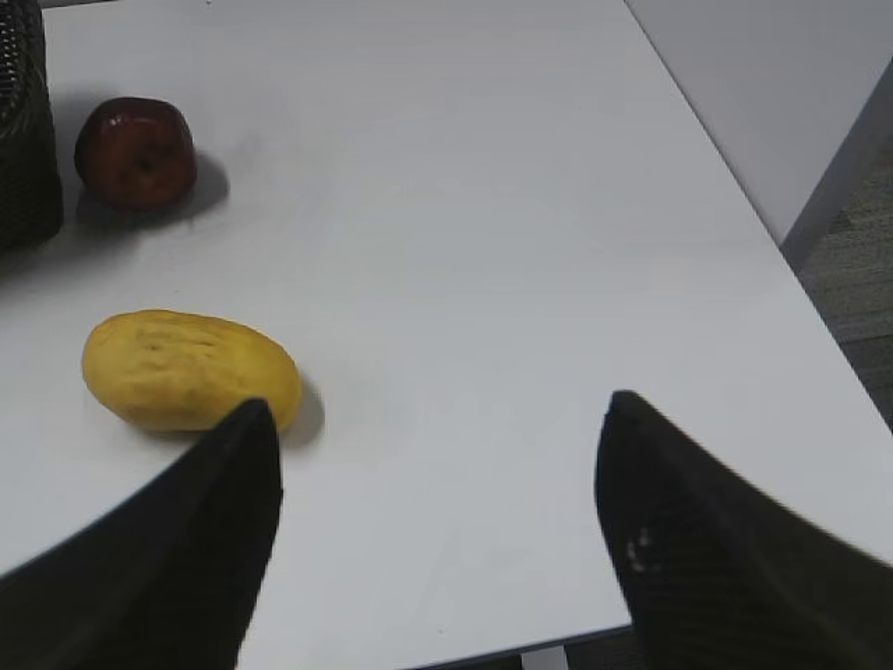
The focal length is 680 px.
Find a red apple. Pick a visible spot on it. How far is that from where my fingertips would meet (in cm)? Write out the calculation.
Where the fingertips would meet: pixel (443, 453), depth ≈ 12.1 cm
Red apple: pixel (136, 150), depth ≈ 41.8 cm
Forward = object depth − fingertip depth = 41.8 − 12.1 = 29.7 cm
Right of the fingertips ≈ -18.9 cm
Down from the fingertips ≈ -12.2 cm
Distance = √(forward² + right² + down²) = √(29.7² + (-18.9)² + (-12.2)²) = 37.3 cm
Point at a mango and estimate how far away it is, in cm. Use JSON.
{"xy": [189, 369], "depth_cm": 32.7}
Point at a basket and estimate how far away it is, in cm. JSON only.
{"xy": [27, 131], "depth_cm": 37.5}
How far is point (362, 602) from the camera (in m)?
0.31
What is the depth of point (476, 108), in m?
0.52
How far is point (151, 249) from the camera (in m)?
0.44
